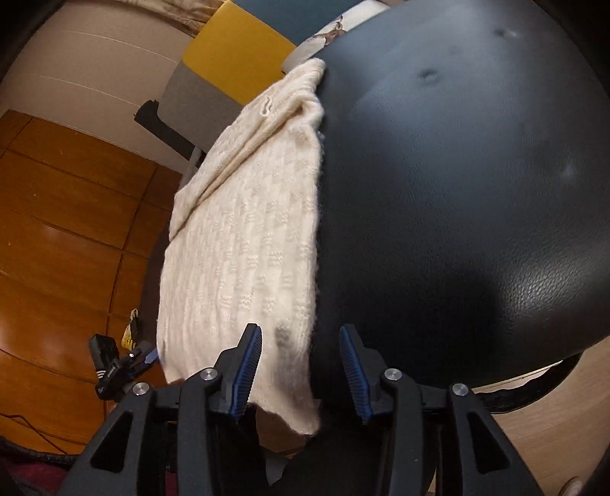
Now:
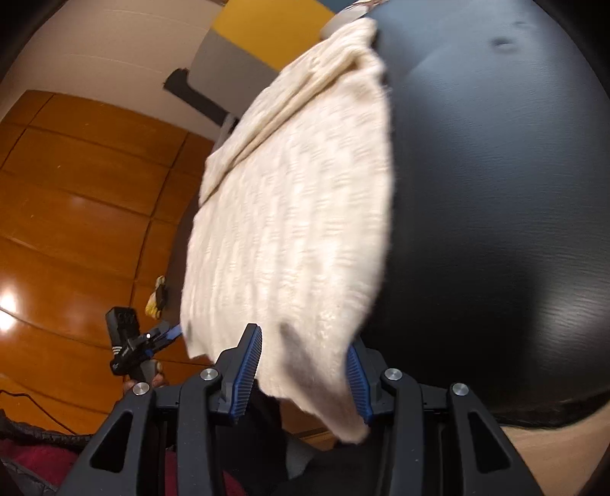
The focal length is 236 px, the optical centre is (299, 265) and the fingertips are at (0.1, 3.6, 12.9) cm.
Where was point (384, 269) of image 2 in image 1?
[313, 286]
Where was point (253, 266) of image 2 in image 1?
[216, 294]
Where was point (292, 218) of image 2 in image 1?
[245, 252]
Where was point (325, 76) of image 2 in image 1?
[274, 122]
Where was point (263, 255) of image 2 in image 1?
[224, 284]
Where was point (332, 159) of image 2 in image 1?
[275, 201]
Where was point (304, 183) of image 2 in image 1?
[255, 222]
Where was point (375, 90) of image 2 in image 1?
[311, 138]
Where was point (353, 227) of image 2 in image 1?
[289, 257]
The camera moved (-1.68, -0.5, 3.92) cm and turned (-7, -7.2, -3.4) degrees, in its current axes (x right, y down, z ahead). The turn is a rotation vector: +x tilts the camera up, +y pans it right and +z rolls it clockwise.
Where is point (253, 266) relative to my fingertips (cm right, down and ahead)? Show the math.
Match in image 1: (216, 294)
Lens distortion: small
Corrected for the turn = (216, 294) rotated by (7, 7.2, 3.4) degrees = (248, 261)
Shift in x = 248 - 253 = -5 px, too small to triangulate
Estimated depth: about 21.1 cm
Right of the camera = (x - centre x) * depth / focal length = (253 - 299) * 21.1 / 236 = -4.1 cm
Down from the camera = (y - centre y) * depth / focal length = (266 - 265) * 21.1 / 236 = 0.1 cm
From the fingertips = (right, down, depth) - fingertips = (-4.1, 0.1, 21.1) - (0.1, 3.6, 12.9) = (-4.2, -3.5, 8.2) cm
Between the fingers? no
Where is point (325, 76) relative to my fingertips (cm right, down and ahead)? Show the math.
Match in image 1: (274, 122)
Lens distortion: too large to triangulate
Estimated depth: about 19.6 cm
Right of the camera: about 2.8 cm
Down from the camera: about -20.9 cm
From the fingertips = (right, down, depth) - fingertips = (2.8, -20.9, 19.6) - (0.1, 3.6, 12.9) = (2.7, -24.5, 6.7) cm
Between the fingers? no
